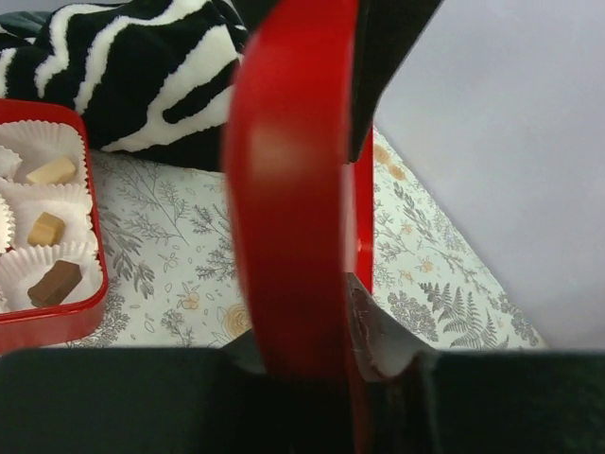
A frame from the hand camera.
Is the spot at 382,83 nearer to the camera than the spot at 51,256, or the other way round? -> The spot at 382,83
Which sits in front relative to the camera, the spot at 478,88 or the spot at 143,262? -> The spot at 143,262
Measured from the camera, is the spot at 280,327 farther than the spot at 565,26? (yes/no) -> No
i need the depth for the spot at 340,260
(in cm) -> 6.2cm
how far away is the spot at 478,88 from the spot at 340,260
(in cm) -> 54.2cm
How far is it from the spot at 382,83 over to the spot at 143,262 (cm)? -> 31.4cm
